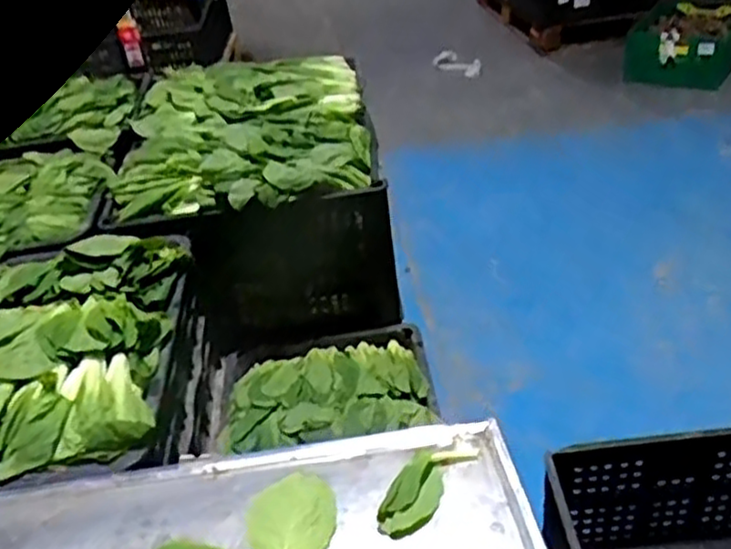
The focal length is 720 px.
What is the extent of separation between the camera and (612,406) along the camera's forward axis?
5.170 ft

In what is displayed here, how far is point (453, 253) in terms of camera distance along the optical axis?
2004 millimetres

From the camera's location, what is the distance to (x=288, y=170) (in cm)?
112.5

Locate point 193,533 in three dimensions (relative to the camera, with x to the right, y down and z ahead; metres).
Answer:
(-0.125, 0.189, 0.525)

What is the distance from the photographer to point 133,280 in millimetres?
979

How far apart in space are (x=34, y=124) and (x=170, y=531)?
1128 millimetres

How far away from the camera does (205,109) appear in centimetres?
137.7

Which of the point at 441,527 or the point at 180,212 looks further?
the point at 180,212

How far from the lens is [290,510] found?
1.719 ft

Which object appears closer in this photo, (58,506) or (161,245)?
(58,506)

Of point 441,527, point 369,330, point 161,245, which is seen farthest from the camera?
point 369,330

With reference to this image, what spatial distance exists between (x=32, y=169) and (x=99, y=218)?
225 millimetres

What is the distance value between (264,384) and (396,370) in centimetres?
21.3

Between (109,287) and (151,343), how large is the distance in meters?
0.12

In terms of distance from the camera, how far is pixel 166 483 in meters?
0.56

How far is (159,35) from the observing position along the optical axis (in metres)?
2.73

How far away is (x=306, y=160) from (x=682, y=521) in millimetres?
907

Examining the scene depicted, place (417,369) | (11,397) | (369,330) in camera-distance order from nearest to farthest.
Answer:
1. (11,397)
2. (417,369)
3. (369,330)

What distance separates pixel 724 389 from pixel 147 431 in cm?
134.4

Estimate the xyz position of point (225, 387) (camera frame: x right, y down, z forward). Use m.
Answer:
(-0.233, 0.187, 1.197)

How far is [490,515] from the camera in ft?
1.70

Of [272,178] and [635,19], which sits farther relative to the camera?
[635,19]

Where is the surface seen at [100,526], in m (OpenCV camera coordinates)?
(-0.199, 0.189, 0.540)
